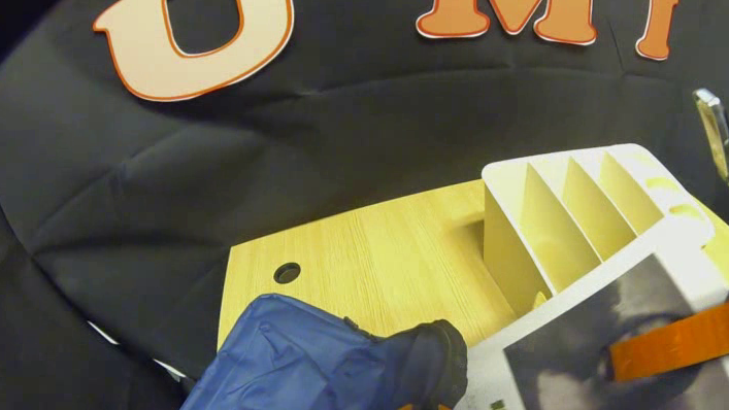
Measured from the camera, the wooden table seen at (377, 260) is 22.2 inches away.
The vector from the blue schoolbag seen at (285, 394) to the wooden table seen at (377, 260) has a length of 12.5 inches.
For the cream slotted bookshelf seen at (563, 208) versus the blue schoolbag seen at (285, 394), the deeper object is the cream slotted bookshelf.
The depth offset of the spot at (159, 156) relative to the spot at (331, 340) is 4.1 inches.
The camera's distance to the spot at (581, 237) comes out to 13.6 inches.
From the lens, the spot at (332, 376) is about 12.1 inches away.
